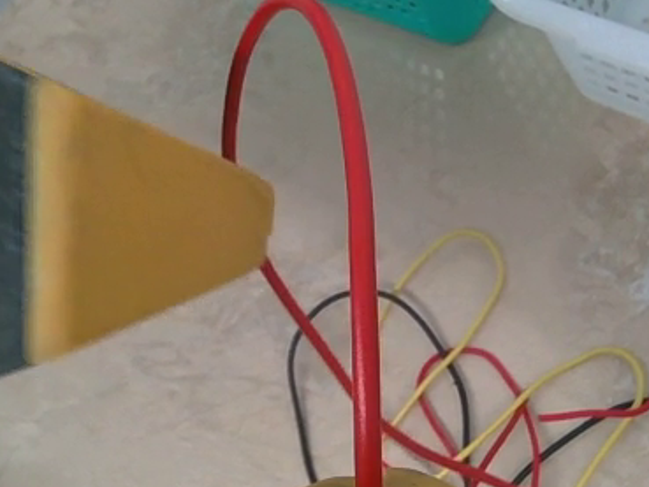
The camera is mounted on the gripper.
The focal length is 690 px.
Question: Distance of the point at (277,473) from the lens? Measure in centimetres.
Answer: The point at (277,473) sits about 34.2 centimetres away.

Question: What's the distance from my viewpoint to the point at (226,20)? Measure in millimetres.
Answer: The depth is 493 millimetres.

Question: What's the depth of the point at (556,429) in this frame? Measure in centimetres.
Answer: Looks like 30.7 centimetres.

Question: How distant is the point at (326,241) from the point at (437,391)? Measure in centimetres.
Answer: ~10.7 centimetres

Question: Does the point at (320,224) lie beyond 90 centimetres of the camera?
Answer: no

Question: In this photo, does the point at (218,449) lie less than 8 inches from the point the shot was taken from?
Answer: no

